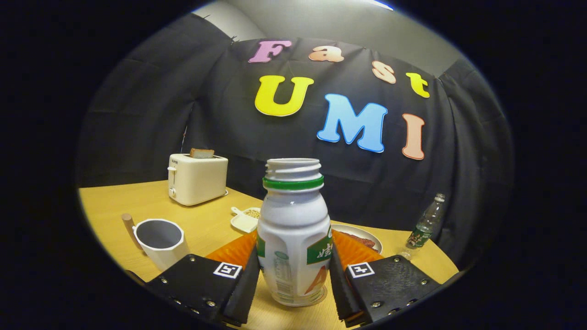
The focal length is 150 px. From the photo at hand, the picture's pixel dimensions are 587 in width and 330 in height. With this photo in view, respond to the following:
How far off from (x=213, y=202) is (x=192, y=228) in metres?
0.217

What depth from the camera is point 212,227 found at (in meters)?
0.320

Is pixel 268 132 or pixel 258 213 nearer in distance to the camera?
pixel 258 213

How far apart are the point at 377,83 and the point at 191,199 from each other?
1.080 m

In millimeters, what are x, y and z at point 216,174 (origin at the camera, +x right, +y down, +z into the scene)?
(-306, 17, 520)

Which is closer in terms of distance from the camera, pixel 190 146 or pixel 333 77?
pixel 333 77

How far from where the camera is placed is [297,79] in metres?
0.700

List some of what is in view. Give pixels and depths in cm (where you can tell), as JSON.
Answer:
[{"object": "orange coaster", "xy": [236, 251], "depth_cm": 9.4}, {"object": "cup", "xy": [161, 242]}, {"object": "bottle", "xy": [293, 233], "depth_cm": 8.4}, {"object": "toaster", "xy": [197, 178], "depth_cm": 42.8}, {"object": "counter", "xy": [202, 220], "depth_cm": 33.7}]

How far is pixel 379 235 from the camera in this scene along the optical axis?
1.476 feet

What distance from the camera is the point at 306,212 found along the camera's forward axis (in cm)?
8.9

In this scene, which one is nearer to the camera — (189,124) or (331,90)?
(331,90)

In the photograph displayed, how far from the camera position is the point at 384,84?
618 millimetres

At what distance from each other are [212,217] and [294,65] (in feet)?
3.213

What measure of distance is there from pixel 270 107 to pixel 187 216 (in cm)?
69.5

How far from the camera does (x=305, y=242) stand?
0.279 ft

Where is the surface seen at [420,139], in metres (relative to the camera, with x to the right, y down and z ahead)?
(0.677, -0.201, 0.599)

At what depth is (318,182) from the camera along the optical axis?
3.66 inches

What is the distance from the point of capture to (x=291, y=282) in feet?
0.288
